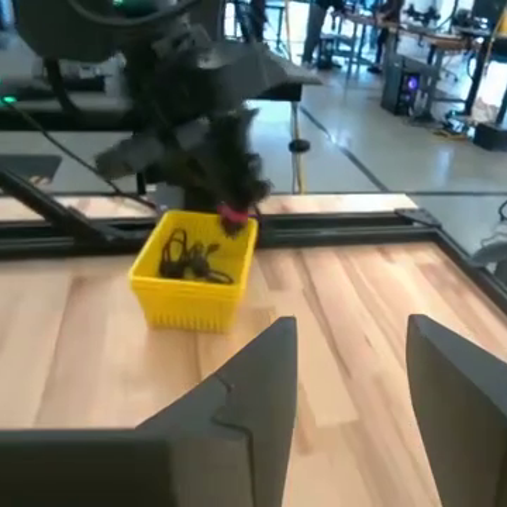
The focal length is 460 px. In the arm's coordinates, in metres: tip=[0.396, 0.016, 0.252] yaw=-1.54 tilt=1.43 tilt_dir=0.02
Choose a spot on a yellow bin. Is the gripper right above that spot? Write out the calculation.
Yellow bin: at (185, 304)
Going straight down, the gripper lands: below the image
Gap right in the image ≈ -0.121 m
Gap up in the image ≈ 0.295 m
Image right, in the arm's axes = (cos(yaw), sin(yaw)) = (cos(-1.54), sin(-1.54)) = (0.031, -1.000)
Image up, in the arm's axes = (-sin(yaw), cos(yaw)) = (1.000, 0.031)
Move = gap right × image right + gap up × image up = -0.121 × (0.031, -1.000) + 0.295 × (1.000, 0.031) = (0.291, 0.130) m
Goal = tip + move = (0.396, 0.016) + (0.291, 0.130) = (0.687, 0.146) m
Length of the move = √(0.291² + 0.130²) = 0.319 m
Lined up (within 0.02 m)? 0.319 ≥ 0.02, so no
